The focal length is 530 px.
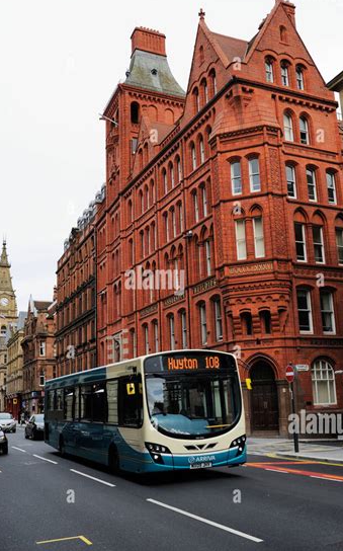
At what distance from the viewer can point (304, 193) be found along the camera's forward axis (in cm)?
3120

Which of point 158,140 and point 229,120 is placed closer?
point 229,120

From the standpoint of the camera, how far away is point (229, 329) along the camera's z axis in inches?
1117

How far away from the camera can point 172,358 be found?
1324cm

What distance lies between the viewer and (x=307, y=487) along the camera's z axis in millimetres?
11756

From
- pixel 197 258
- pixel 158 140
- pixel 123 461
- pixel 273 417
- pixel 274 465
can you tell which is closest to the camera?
pixel 123 461

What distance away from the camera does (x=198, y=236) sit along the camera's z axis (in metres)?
32.6

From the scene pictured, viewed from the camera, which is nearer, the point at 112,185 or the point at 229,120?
the point at 229,120

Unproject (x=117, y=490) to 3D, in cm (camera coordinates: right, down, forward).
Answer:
(-124, 500, 1193)

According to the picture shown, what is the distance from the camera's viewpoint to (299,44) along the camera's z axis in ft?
113

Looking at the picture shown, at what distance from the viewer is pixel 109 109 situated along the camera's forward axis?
49738mm

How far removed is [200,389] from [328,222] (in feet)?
70.2

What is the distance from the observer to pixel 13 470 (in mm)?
16307

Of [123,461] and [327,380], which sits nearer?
[123,461]

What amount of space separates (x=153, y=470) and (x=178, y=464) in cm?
61

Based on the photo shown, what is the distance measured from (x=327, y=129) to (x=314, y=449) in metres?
20.9

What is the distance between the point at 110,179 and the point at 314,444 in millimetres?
32769

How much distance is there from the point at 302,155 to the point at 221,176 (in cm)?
534

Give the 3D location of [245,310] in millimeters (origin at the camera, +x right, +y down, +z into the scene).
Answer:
(3913, 1862, 27984)

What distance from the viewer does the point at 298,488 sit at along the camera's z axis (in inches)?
459

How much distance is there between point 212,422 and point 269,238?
17.4m

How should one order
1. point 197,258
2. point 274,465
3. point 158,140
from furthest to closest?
point 158,140
point 197,258
point 274,465

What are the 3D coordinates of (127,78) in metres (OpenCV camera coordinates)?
(-3.88, -17.39, 47.60)
